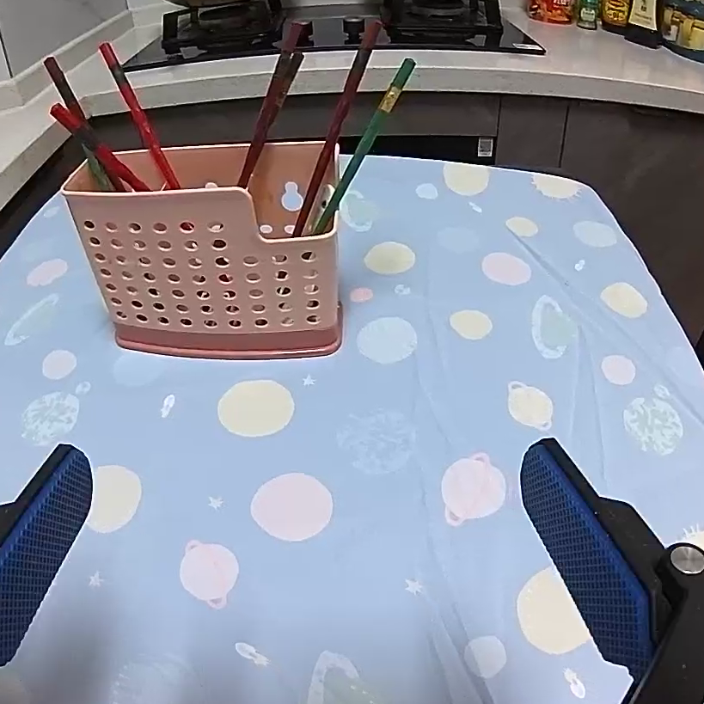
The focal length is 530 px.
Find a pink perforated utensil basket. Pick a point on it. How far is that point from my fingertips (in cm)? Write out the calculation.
Where the fingertips would meet: at (312, 449), depth: about 12.9 cm
Pink perforated utensil basket: at (201, 269), depth: about 35.0 cm
Forward = object depth - fingertip depth = 35.0 - 12.9 = 22.1 cm
Right of the fingertips: about -7.2 cm
Down from the fingertips: about -5.8 cm
Straight-line distance = sqrt(forward^2 + right^2 + down^2) = sqrt(22.1^2 + (-7.2)^2 + (-5.8)^2) = 24.0 cm
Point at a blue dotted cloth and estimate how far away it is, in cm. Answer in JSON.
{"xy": [306, 621], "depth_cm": 24.9}
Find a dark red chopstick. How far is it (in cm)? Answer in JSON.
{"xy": [111, 59], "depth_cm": 34.0}
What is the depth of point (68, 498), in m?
0.10
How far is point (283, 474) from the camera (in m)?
0.32
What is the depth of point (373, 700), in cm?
21.3
